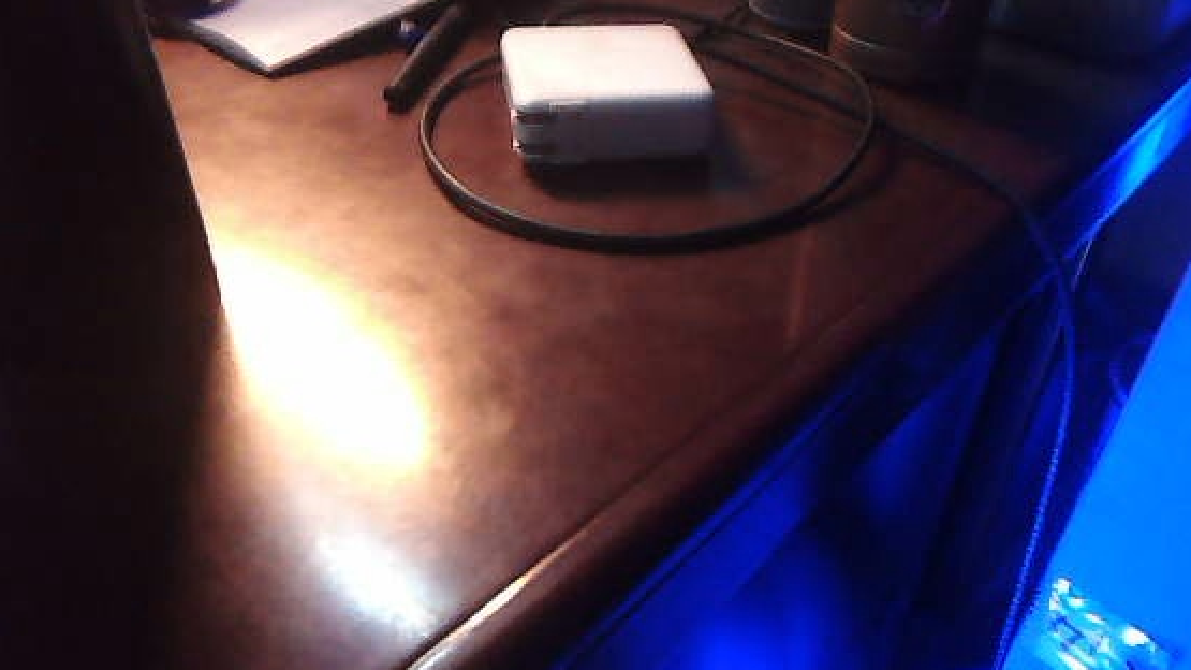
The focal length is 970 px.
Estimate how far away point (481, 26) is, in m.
0.490
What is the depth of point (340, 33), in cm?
45.5
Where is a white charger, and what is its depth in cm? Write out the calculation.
Pixel: (597, 91)
Opposite edges: (508, 95), (712, 90)
Apparent span = √((712 - 508)² + (95 - 90)²) = 204 px
True span ≈ 7.9 cm
Distance = focal length × true span / apparent span = 970 × 7.9 / 204 = 37.6 cm
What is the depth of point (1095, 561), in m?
0.383
